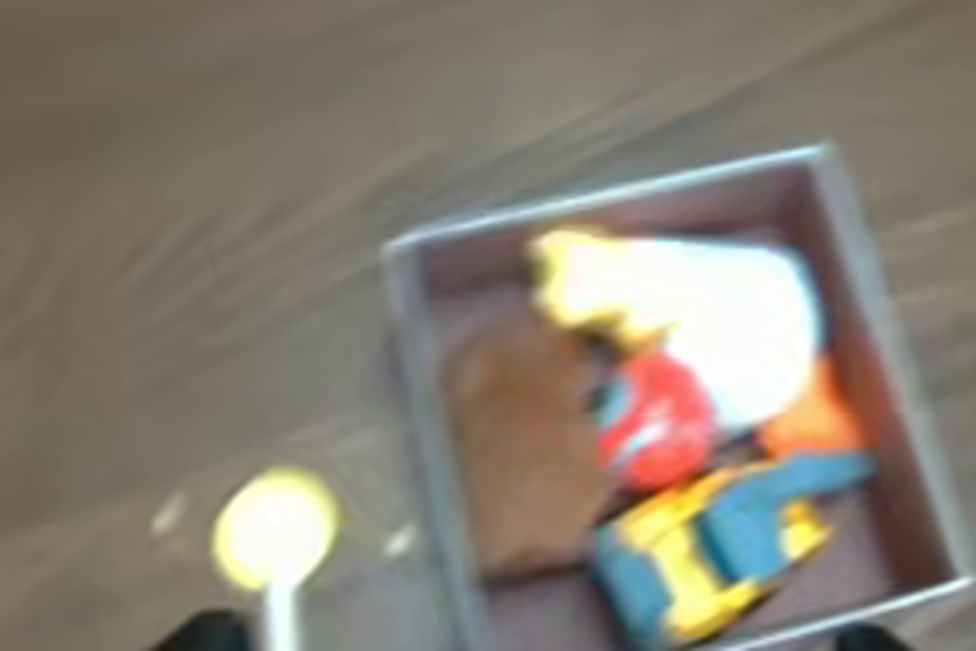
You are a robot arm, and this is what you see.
End to end, the brown plush spans about 4.1 inches.
The brown plush lies at roughly 18.2 inches from the camera.
The brown plush measures 2.2 inches across.
